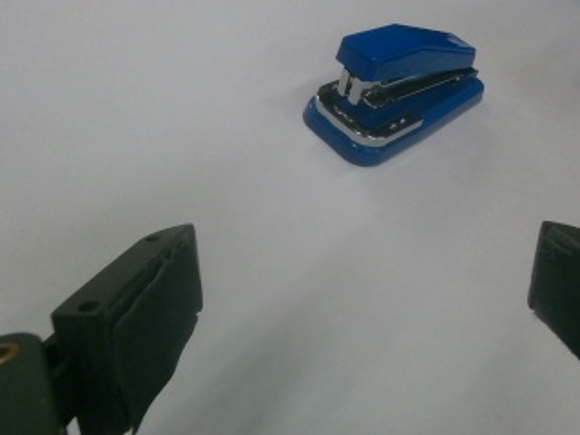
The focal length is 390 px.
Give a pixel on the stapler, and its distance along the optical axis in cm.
396,89, 21.9 cm
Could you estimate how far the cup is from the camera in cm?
Not found.
